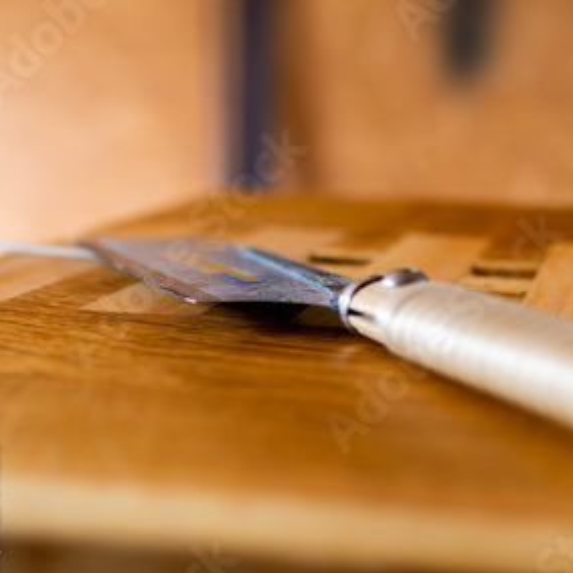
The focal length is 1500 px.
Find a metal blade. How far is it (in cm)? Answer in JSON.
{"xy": [221, 272], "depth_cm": 58.5}
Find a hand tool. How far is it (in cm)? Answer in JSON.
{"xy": [565, 373], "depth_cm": 43.0}
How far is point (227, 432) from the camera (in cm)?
44.6
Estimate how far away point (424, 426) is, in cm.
45.3
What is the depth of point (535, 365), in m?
0.440
